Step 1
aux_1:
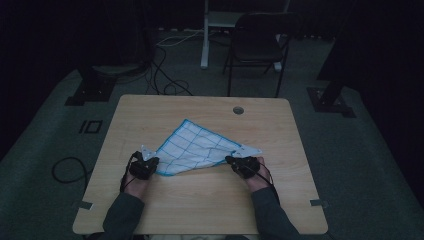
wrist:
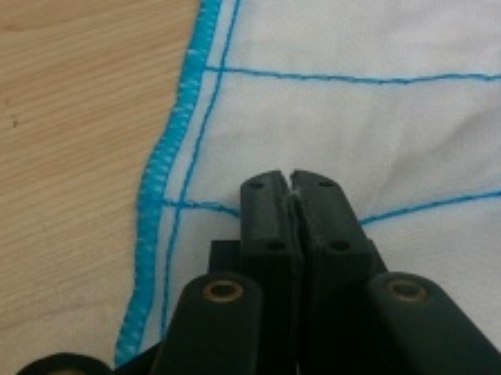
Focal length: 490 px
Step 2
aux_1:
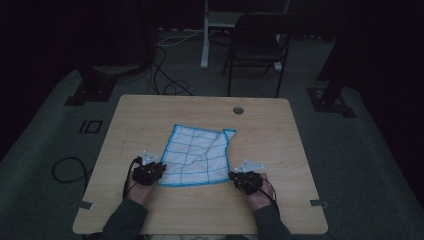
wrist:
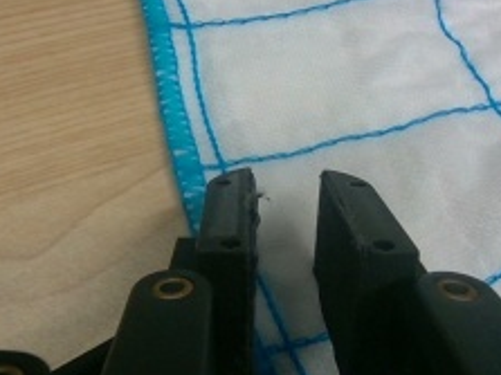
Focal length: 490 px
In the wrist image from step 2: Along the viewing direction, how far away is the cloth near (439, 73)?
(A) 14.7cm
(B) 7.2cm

A

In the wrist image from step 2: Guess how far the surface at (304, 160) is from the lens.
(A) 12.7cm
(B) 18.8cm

A

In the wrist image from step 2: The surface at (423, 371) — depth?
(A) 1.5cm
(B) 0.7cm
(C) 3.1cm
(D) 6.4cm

D

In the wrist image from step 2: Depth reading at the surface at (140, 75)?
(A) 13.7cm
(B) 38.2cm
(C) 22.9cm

A

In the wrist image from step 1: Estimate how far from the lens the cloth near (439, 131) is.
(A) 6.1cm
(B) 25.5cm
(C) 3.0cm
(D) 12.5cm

D

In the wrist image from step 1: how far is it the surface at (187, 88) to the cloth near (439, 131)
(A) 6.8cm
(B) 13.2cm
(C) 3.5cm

A

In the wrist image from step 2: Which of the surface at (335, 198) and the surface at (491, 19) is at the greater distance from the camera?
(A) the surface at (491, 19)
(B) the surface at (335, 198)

A

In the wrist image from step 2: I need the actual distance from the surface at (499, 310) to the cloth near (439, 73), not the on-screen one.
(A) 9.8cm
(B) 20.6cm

A

